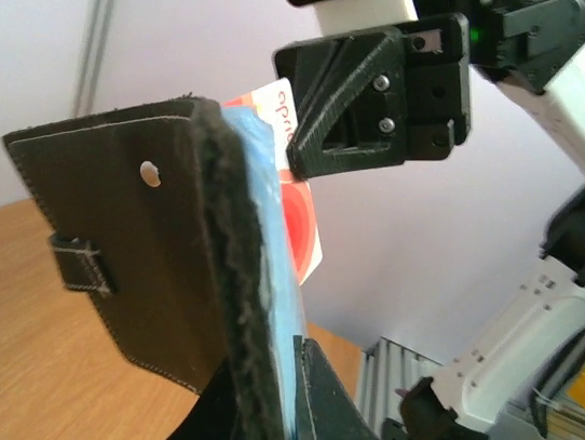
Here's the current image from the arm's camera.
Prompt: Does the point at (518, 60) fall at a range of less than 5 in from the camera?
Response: No

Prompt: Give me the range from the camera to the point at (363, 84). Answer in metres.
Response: Roughly 0.185 m

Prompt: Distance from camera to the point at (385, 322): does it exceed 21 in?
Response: Yes

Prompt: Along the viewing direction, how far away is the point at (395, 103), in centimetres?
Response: Roughly 20.3 cm

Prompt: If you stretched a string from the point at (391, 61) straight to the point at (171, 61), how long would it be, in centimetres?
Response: Roughly 65.9 cm

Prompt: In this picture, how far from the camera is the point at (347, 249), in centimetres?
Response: Roughly 78.7 cm

